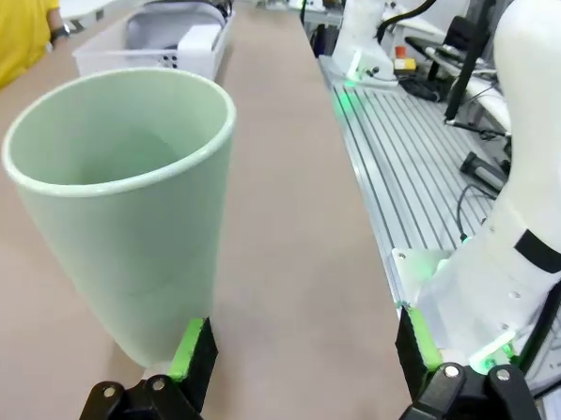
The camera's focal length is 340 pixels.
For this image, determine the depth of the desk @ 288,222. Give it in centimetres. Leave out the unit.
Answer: 31.1
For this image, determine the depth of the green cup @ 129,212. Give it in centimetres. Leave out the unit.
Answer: 8.6
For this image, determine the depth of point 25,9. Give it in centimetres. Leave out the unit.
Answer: 45.3
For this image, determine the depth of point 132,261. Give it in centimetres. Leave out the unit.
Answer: 10.3
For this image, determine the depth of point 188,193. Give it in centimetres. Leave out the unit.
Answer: 9.8
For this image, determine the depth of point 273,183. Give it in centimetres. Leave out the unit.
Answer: 34.6
